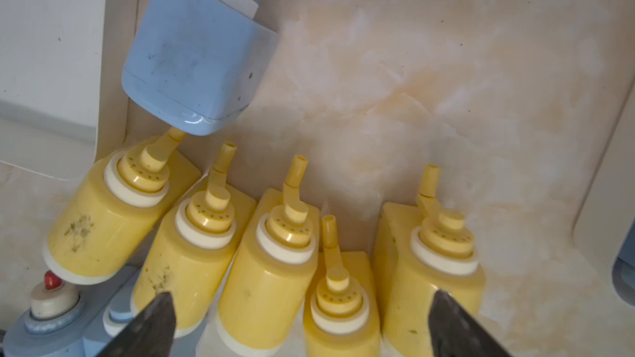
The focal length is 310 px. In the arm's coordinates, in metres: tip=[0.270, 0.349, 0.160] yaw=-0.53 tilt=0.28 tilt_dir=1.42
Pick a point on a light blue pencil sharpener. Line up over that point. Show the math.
Light blue pencil sharpener: pixel (200, 53)
Spot straight below the gripper: (324, 168)
Offset right in the image ≈ -0.057 m
Offset up in the image ≈ 0.076 m
Image right, in the arm's axes = (cos(yaw), sin(yaw)) = (cos(-0.53), sin(-0.53)) = (0.863, -0.506)
Image up, in the arm's axes = (-sin(yaw), cos(yaw)) = (0.506, 0.863)
Move = offset right × image right + offset up × image up = -0.057 × (0.863, -0.506) + 0.076 × (0.506, 0.863) = (-0.011, 0.094) m
New position = tip + move = (0.270, 0.349) + (-0.011, 0.094) = (0.259, 0.443) m
Distance to move = √((-0.011)² + 0.094²) = 0.095 m
Lined up before the move (within 0.02 m)? 0.095 ≥ 0.02, so no
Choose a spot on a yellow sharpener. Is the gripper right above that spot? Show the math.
Yellow sharpener: pixel (135, 182)
Spot straight below the gripper: (324, 168)
Offset right in the image ≈ -0.102 m
Offset up in the image ≈ 0.011 m (measured parallel to the ground, though from here the point appears below the landing spot)
Image right, in the arm's axes = (cos(yaw), sin(yaw)) = (cos(-0.53), sin(-0.53)) = (0.863, -0.506)
Image up, in the arm's axes = (-sin(yaw), cos(yaw)) = (0.506, 0.863)
Move = offset right × image right + offset up × image up = -0.102 × (0.863, -0.506) + 0.011 × (0.506, 0.863) = (-0.082, 0.061) m
New position = tip + move = (0.270, 0.349) + (-0.082, 0.061) = (0.188, 0.410) m
Distance to move = √((-0.082)² + 0.061²) = 0.102 m
Lined up (within 0.02 m)? 0.102 ≥ 0.02, so no
